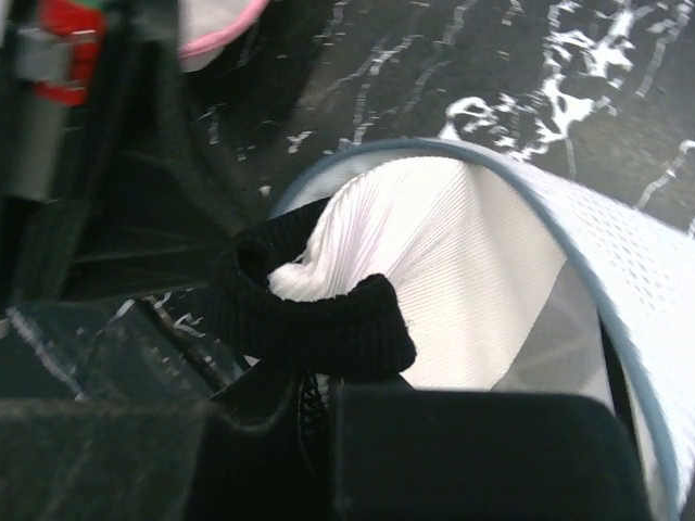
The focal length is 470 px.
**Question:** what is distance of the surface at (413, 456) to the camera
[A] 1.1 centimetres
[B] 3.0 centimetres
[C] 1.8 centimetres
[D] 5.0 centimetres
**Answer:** [B] 3.0 centimetres

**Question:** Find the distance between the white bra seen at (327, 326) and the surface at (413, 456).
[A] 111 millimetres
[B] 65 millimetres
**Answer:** [B] 65 millimetres

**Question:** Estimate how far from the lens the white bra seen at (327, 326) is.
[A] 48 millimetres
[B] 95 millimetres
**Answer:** [B] 95 millimetres

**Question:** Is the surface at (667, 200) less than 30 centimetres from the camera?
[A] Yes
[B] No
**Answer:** [A] Yes

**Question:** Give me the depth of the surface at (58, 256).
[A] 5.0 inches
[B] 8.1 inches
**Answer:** [A] 5.0 inches

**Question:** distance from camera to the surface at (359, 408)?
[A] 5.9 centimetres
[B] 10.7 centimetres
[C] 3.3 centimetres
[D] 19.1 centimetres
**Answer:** [C] 3.3 centimetres

